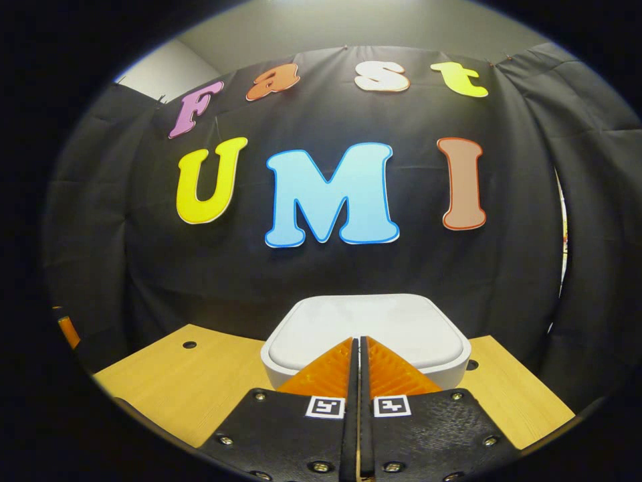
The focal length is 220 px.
> Need to know if point x=275, y=376 is further from the camera than point x=220, y=291.
no
> Need to know if point x=450, y=196 is further from the camera than point x=186, y=196.
no
> From the camera, how far is point x=405, y=236? Round it.
50 cm
